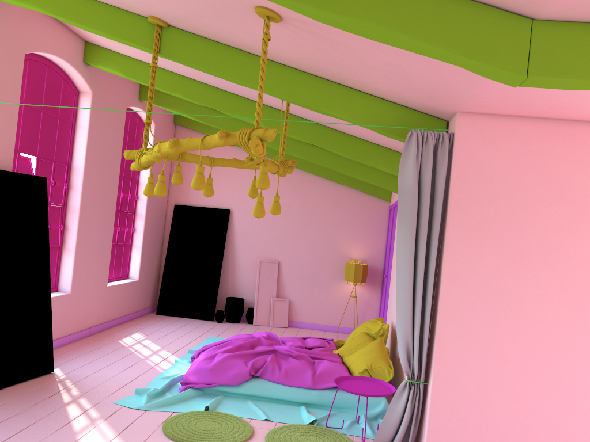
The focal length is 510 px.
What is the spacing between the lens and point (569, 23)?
7.61 feet

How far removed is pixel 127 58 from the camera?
6.75 metres

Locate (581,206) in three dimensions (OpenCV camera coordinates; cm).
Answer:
(219, -15, 390)

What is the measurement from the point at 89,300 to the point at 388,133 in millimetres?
5405

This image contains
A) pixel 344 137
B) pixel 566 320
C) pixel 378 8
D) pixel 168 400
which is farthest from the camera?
pixel 344 137

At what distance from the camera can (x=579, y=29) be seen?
2.31 m

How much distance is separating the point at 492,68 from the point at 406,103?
196cm

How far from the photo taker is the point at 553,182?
3929 millimetres

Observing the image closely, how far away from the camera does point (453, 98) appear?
377 centimetres

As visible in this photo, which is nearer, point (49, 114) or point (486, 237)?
point (486, 237)

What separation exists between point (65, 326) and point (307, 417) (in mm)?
3871

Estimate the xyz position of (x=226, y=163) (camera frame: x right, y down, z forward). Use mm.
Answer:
(-626, -580, 4645)

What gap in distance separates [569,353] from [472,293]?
84 cm

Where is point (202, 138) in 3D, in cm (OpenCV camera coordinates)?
(-65, -62, 360)

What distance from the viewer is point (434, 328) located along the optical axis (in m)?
4.07

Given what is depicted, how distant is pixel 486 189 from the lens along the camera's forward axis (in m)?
3.98

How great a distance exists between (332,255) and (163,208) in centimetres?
353

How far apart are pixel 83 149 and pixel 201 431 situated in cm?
446

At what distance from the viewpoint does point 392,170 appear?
6364mm

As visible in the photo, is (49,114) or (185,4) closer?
(185,4)

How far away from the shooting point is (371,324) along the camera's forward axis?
6.73 m

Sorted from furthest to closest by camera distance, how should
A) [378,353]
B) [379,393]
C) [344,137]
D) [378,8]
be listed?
[344,137] > [378,353] > [379,393] > [378,8]
